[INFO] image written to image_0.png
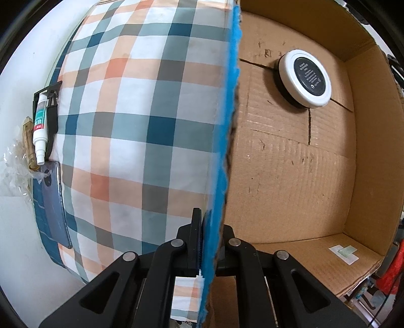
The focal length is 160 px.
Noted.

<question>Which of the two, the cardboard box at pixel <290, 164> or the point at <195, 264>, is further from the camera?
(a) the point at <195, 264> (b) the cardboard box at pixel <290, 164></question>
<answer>(b)</answer>
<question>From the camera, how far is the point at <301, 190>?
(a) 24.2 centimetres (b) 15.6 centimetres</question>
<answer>(b)</answer>
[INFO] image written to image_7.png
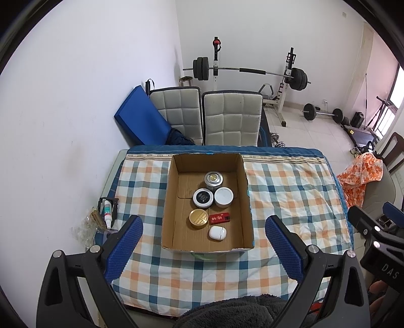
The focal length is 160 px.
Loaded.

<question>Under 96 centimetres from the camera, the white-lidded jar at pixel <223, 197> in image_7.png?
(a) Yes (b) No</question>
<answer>(a)</answer>
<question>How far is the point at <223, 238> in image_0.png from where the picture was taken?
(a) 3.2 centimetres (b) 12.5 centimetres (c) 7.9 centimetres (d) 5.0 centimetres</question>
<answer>(c)</answer>
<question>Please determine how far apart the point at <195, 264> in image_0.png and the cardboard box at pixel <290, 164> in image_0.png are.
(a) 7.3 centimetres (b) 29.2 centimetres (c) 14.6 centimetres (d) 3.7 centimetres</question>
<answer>(c)</answer>
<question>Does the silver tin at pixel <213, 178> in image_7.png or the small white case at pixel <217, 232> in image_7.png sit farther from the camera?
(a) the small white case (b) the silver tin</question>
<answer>(b)</answer>
